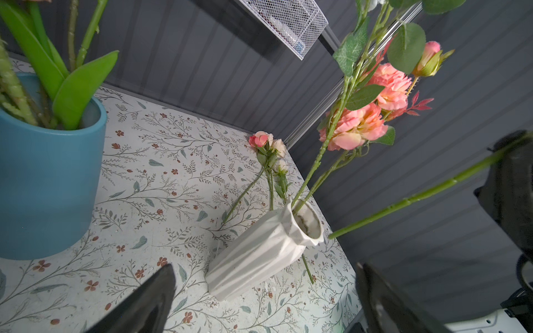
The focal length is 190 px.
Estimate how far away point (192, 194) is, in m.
0.458
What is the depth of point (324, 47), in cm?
70.4
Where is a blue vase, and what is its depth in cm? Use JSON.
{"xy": [50, 161], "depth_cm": 16.2}
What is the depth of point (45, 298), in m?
0.233
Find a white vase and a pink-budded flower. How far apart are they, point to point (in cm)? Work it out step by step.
White vase: pixel (269, 246), depth ≈ 26.3 cm
Pink-budded flower: pixel (361, 125), depth ≈ 22.0 cm
Gap in the image plane ≈ 18.6 cm
Depth gap = 26.3 − 22.0 = 4.3 cm
Total distance = √(gap in the image plane² + depth gap²) = √(18.6² + 4.3²) = 19.1 cm
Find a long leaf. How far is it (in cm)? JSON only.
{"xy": [80, 85], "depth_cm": 16.2}
